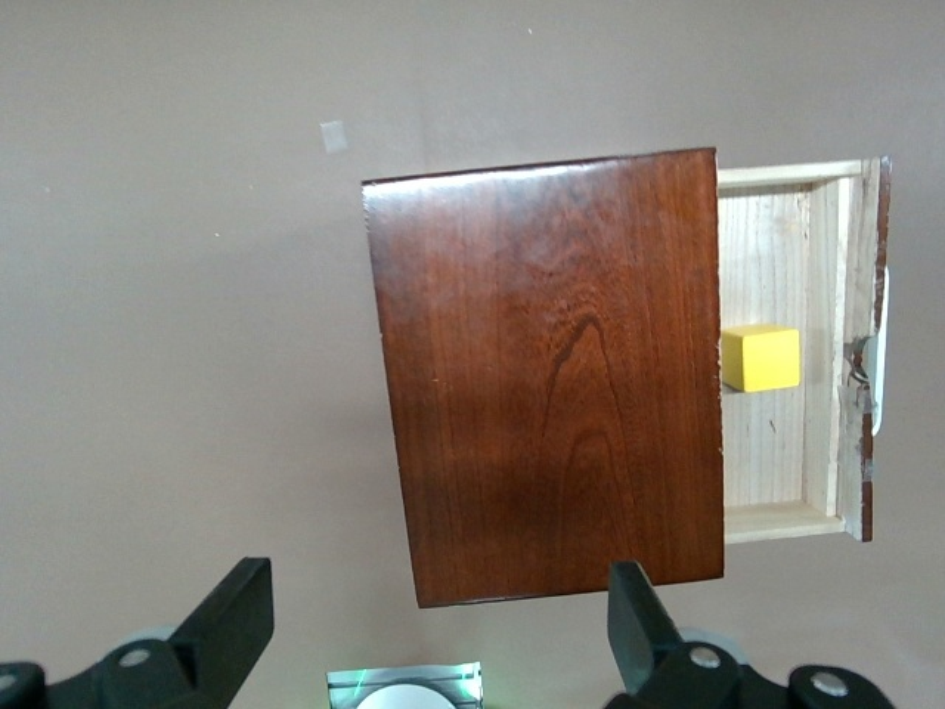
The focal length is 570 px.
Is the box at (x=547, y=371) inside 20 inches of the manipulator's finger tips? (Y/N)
Y.
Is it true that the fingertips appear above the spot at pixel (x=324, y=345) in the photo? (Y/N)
N.
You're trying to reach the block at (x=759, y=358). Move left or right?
I'm going with right.
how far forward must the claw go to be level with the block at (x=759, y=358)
31.8 centimeters ahead.
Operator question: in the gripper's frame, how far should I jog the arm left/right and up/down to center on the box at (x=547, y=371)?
The gripper should go 6.3 centimeters right and 3.0 centimeters up.
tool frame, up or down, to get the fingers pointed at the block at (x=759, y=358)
You'd move up.
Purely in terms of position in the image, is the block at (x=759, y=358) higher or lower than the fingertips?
The block at (x=759, y=358) is higher in the image.
